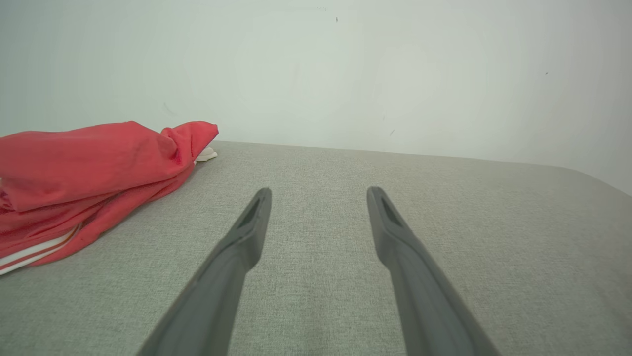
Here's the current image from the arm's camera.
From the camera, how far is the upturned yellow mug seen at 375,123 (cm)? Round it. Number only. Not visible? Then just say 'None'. None
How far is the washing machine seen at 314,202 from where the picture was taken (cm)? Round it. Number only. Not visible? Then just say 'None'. None
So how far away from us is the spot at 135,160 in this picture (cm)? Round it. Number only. 25
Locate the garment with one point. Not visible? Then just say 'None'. 83,173
